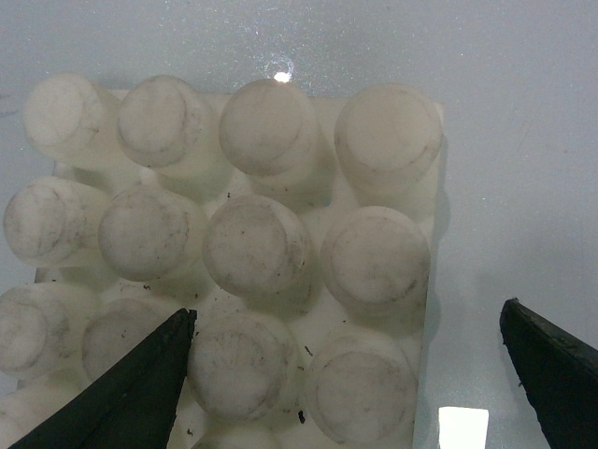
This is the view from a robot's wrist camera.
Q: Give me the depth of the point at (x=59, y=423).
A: ~0.063 m
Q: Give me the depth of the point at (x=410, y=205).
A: ~0.110 m
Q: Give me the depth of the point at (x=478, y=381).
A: ~0.111 m
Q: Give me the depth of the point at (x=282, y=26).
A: ~0.135 m
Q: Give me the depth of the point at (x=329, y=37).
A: ~0.131 m
